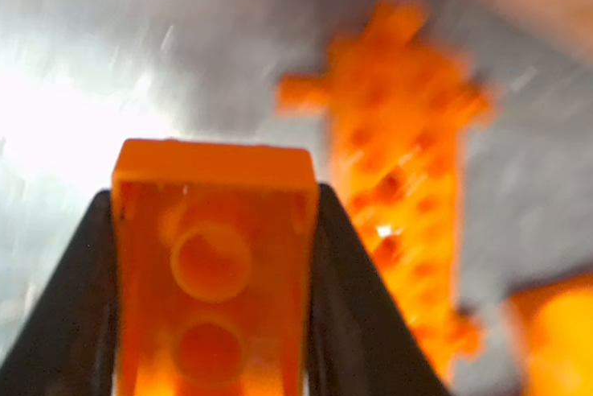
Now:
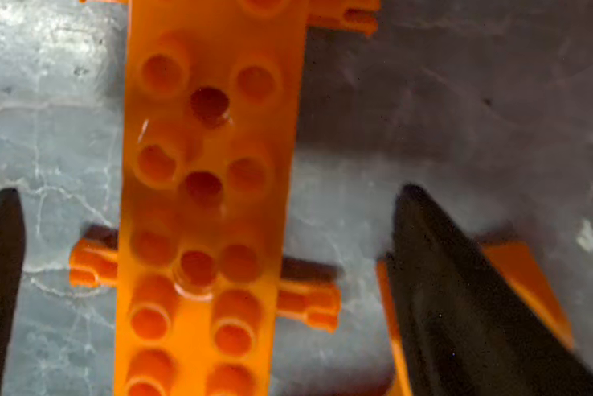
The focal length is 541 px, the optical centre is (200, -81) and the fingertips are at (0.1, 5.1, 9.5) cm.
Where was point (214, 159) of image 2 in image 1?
[398, 224]
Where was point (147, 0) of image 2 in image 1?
[350, 110]
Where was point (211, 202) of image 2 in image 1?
[396, 257]
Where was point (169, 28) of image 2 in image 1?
[364, 129]
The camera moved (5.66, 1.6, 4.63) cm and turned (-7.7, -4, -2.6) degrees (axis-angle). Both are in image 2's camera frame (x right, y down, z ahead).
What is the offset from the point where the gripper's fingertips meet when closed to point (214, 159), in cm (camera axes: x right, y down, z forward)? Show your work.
Same point in image 1: (398, 224)
Lens distortion: small
Without the rotation = (398, 224) rotated by (7.7, 4, 2.6) degrees = (415, 150)
Parallax in x = 415 - 214 = 201 px
Pixels from centre = 415 - 200 = 215 px
Depth = (focal length * move right - pixels from centre * move ahead) / parallax = (541 * 5.66 - 215 * 4.63) / 201 = (3062.06 - 995.45) / 201 = 2066.61 / 201 = 10.3 cm
Right of the camera ~ 0.3 cm
Down from the camera ~ 4.2 cm
Offset = (right, down, depth) - fingertips = (0.3, 4.2, 10.3) - (0.1, 5.1, 9.5) = (0.2, -0.9, 0.8) cm
Between the fingers? maybe
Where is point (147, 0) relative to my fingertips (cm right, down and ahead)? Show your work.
Same point in image 1: (350, 110)
Lens distortion: small
Without the rotation = (350, 110) rotated by (7.7, 4, 2.6) degrees = (378, 42)
Parallax in x = 378 - 147 = 231 px
Pixels from centre = 378 - 200 = 178 px
Depth = (focal length * move right - pixels from centre * move ahead) / parallax = (541 * 5.66 - 178 * 4.63) / 231 = (3062.06 - 824.14) / 231 = 2237.92 / 231 = 9.7 cm
Right of the camera ~ -1.0 cm
Down from the camera ~ 1.3 cm
Offset = (right, down, depth) - fingertips = (-1.0, 1.3, 9.7) - (0.1, 5.1, 9.5) = (-1.1, -3.8, 0.2) cm
Between the fingers? no
